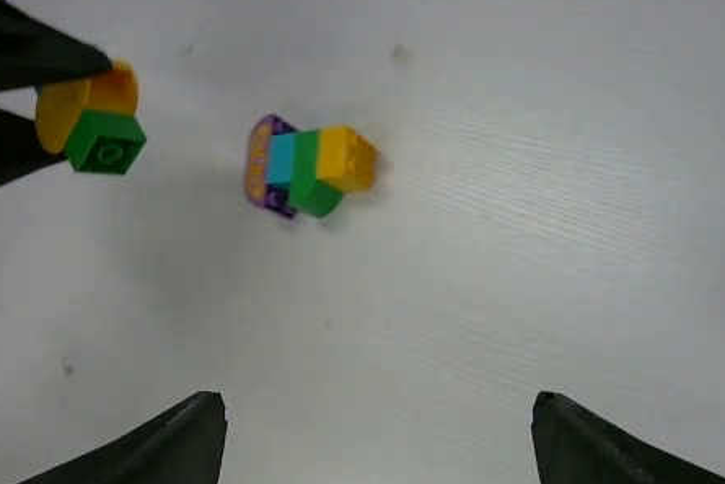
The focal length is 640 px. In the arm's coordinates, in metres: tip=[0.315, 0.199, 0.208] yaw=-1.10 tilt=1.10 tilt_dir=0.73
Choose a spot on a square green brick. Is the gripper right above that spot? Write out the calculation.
Square green brick: pixel (105, 145)
Where the gripper would land: (566, 419)
Gap right in the image: about -0.212 m
Gap up in the image: about 0.148 m
Image right, in the arm's axes = (cos(yaw), sin(yaw)) = (cos(-1.10), sin(-1.10)) = (0.454, -0.891)
Image up, in the arm's axes = (-sin(yaw), cos(yaw)) = (0.891, 0.454)
Move = gap right * image right + gap up * image up = -0.212 * (0.454, -0.891) + 0.148 * (0.891, 0.454) = (0.036, 0.256) m
Target = tip + move = (0.315, 0.199) + (0.036, 0.256) = (0.351, 0.455) m
Distance to move = sqrt(0.036^2 + 0.256^2) = 0.259 m
Lined up (within 0.02 m)? 0.259 >= 0.02, so no
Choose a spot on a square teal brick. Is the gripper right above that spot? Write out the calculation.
Square teal brick: pixel (281, 145)
Where the gripper would land: (566, 419)
Gap right in the image: about -0.159 m
Gap up in the image: about 0.172 m
Image right, in the arm's axes = (cos(yaw), sin(yaw)) = (cos(-1.10), sin(-1.10)) = (0.454, -0.891)
Image up, in the arm's axes = (-sin(yaw), cos(yaw)) = (0.891, 0.454)
Move = gap right * image right + gap up * image up = -0.159 * (0.454, -0.891) + 0.172 * (0.891, 0.454) = (0.081, 0.220) m
Target = tip + move = (0.315, 0.199) + (0.081, 0.220) = (0.396, 0.419) m
Distance to move = sqrt(0.081^2 + 0.220^2) = 0.234 m
Lined up (within 0.02 m)? 0.234 >= 0.02, so no
